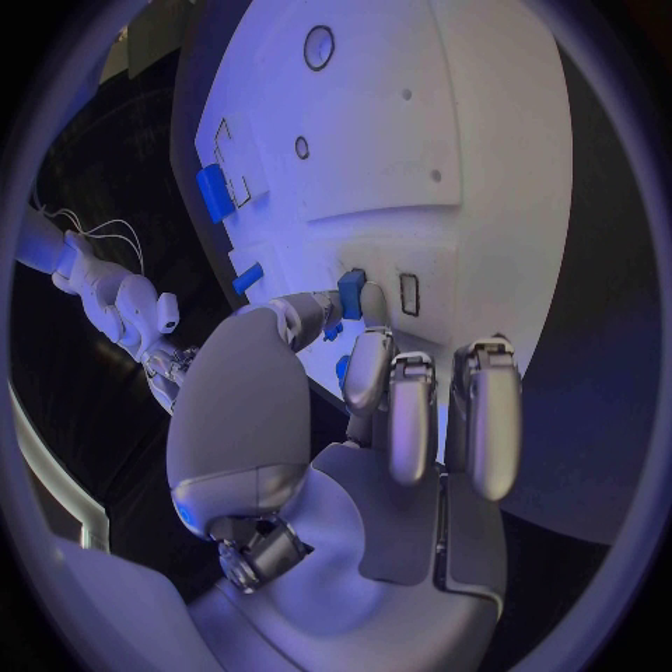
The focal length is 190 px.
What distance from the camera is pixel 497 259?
71mm

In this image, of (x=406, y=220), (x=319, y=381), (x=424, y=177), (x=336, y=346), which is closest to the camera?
(x=424, y=177)

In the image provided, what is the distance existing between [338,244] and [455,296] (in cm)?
8.2

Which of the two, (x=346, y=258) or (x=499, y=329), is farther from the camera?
(x=346, y=258)

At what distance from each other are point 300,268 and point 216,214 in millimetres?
127

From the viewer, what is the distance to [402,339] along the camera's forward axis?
0.142m

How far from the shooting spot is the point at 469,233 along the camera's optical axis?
0.244 feet

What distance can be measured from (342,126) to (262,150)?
0.089 meters

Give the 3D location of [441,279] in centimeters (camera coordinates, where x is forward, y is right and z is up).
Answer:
(9.3, 5.6, 2.5)

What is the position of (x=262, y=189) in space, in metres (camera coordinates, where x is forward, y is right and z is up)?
(0.143, -0.068, 0.105)

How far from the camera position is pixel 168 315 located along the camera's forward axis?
0.233 m

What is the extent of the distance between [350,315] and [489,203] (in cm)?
9.9

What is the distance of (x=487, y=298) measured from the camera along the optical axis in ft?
0.275

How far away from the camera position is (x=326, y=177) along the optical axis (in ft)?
0.331

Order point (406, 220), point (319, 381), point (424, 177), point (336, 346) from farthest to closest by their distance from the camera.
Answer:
point (319, 381) > point (336, 346) > point (406, 220) > point (424, 177)

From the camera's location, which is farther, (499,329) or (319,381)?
(319,381)

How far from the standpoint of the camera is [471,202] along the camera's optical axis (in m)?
0.066

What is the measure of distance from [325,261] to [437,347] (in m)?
0.100

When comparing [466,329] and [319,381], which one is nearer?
[466,329]

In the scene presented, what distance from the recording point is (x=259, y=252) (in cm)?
20.5

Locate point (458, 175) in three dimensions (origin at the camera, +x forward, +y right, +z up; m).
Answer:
(0.061, 0.051, 0.055)

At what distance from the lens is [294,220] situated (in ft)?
0.495

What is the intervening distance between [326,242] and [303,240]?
0.032m
